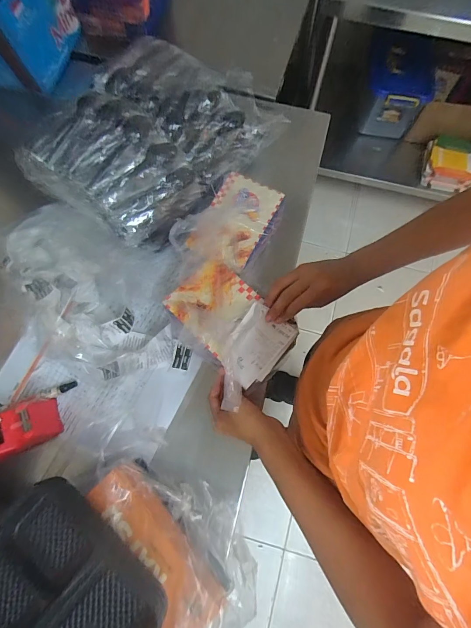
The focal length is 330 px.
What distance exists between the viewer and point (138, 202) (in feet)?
1.726

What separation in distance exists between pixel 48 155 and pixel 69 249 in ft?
0.500

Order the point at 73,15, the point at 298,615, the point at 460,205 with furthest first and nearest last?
the point at 298,615, the point at 73,15, the point at 460,205

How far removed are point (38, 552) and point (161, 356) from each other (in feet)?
0.921

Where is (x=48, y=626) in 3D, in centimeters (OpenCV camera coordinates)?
(-21.3, 35.5, 37.8)

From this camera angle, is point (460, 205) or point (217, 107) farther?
point (217, 107)

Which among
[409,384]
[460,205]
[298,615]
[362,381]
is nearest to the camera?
[409,384]

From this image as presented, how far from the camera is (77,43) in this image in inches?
28.08

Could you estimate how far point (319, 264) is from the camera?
0.479m

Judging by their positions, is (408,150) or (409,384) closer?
(409,384)

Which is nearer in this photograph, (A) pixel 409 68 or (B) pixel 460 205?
(B) pixel 460 205

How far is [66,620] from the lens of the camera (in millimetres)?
385

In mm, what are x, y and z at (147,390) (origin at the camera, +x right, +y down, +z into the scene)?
(-146, 126, 550)

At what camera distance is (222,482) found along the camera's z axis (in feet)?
1.729

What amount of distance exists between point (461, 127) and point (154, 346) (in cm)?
157.0

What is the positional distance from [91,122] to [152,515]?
1.947ft

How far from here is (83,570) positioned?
390mm

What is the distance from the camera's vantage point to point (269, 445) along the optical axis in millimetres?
386

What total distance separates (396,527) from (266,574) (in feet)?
3.910

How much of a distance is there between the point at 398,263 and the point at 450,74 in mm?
1436

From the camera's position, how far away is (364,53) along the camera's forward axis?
1247mm

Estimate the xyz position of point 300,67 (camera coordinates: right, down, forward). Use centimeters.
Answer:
(20.8, -78.3, 105.7)

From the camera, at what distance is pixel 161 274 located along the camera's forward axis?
596mm
